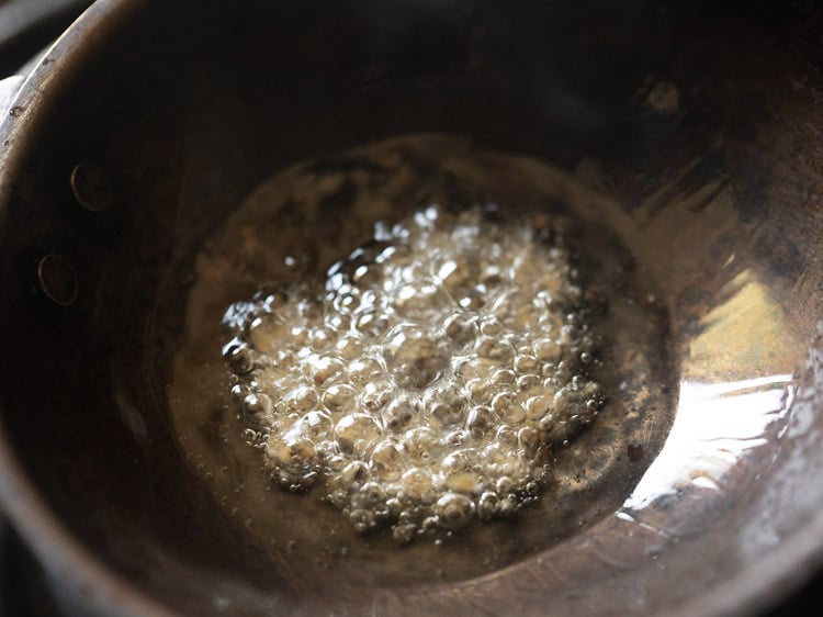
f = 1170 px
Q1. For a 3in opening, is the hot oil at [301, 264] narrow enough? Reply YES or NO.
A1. NO

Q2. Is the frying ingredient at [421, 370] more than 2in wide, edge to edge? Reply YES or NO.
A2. YES

